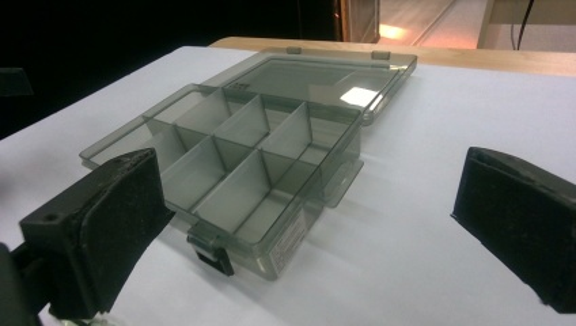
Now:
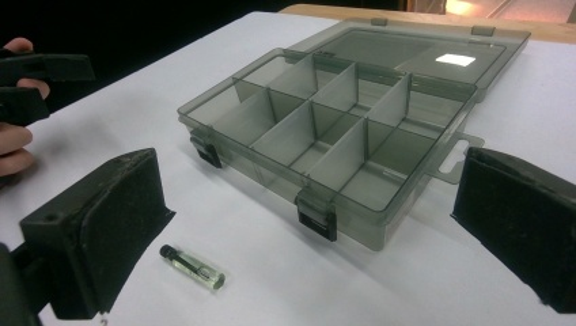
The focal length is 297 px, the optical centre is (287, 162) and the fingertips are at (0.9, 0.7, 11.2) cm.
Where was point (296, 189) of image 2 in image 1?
[187, 227]
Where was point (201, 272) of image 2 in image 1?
out of view
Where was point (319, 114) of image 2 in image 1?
[224, 148]
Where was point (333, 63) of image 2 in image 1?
[242, 95]
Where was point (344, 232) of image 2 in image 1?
[242, 265]
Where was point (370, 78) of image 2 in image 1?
[275, 107]
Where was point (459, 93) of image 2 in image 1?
[349, 117]
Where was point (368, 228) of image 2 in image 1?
[250, 260]
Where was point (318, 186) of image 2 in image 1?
[204, 222]
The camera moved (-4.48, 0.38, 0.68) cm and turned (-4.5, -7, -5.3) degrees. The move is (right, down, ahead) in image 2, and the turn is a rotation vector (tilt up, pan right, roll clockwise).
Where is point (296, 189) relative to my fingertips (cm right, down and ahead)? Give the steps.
Match in image 1: (187, 227)
Lens distortion: small
Without the rotation = (187, 227) rotated by (4.5, 7, 5.3) degrees = (223, 194)
Parallax in x = 223 - 296 = -73 px
Pixels from centre = 223 - 287 = -64 px
Depth = (focal length · move right - pixels from centre · move ahead) / parallax = (297 · (-4.48) - (-64) · 0.68) / (-73) = (-1330.56 - (-43.52)) / (-73) = -1287.04 / (-73) = 17.6 cm
Right of the camera = (x - centre x) · depth / focal length = (296 - 287) · 17.6 / 297 = 0.5 cm
Down from the camera = (y - centre y) · depth / focal length = (189 - 162) · 17.6 / 297 = 1.6 cm
From the fingertips = (right, down, depth) - fingertips = (0.5, 1.6, 17.6) - (0.9, 0.7, 11.2) = (-0.4, 0.9, 6.4) cm
Would closing now pinch that exact spot? no
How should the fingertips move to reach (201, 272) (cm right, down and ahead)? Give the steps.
Match in image 1: out of view, so can't triangulate
Estimated depth ≈ 17.9 cm
Right of the camera = (x - centre x) · depth / focal length = (201 - 287) · 17.9 / 297 = -5.2 cm
Down from the camera = (y - centre y) · depth / focal length = (272 - 162) · 17.9 / 297 = 6.6 cm
From the fingertips = (right, down, depth) - fingertips = (-5.2, 6.6, 17.9) - (0.9, 0.7, 11.2) = (-6.1, 5.9, 6.7) cm
Would closing now pinch that exact spot? no
